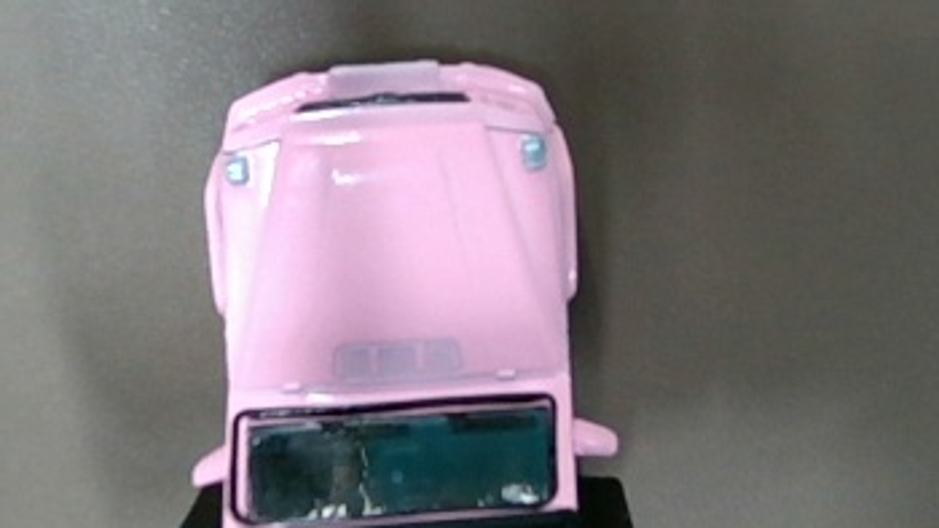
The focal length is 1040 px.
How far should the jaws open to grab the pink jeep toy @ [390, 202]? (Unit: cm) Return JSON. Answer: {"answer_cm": 4.8}
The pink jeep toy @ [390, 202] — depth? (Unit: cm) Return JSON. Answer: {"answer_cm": 13.4}
